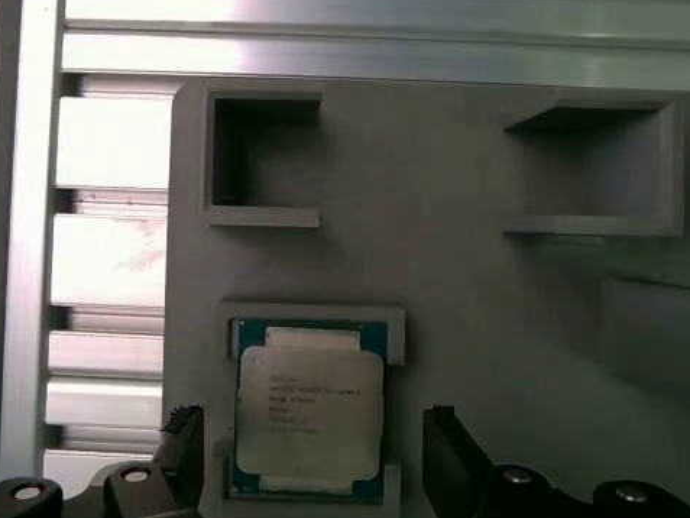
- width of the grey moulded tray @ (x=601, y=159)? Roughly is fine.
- Approximately 5 cm
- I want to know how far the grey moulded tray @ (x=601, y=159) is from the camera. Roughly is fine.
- Approximately 17 cm
